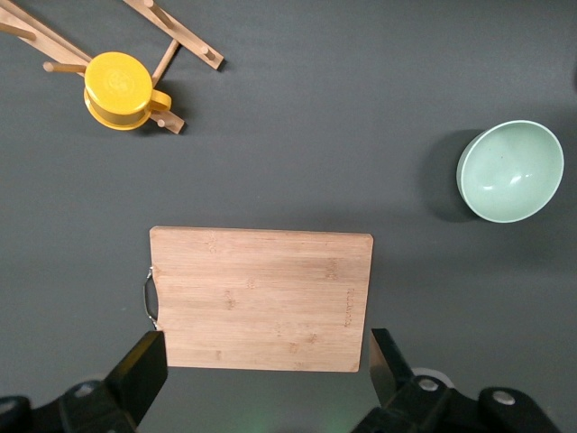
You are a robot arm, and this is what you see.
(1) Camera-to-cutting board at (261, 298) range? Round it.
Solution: about 55 centimetres
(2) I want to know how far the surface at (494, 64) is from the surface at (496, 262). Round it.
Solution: about 29 centimetres
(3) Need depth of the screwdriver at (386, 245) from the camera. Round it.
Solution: I can't find the screwdriver in this picture.
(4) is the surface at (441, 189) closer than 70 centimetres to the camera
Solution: yes
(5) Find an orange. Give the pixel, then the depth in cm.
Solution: This photo doesn't show any orange.
